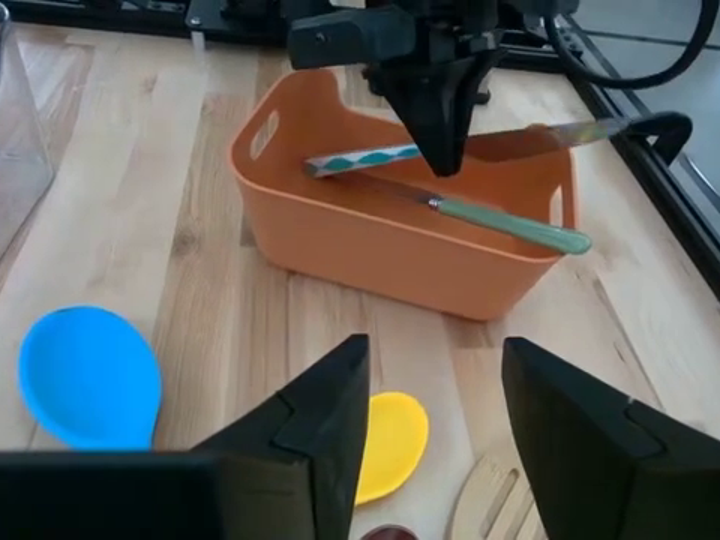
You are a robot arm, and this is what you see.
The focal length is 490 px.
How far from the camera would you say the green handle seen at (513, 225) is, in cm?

27 cm.

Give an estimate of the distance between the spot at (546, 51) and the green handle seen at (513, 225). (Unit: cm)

40 cm.

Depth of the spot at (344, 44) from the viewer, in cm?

21 cm.

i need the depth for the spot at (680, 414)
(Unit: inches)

11 in.

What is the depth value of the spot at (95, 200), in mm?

351 mm.

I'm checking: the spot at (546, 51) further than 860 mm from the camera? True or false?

False.

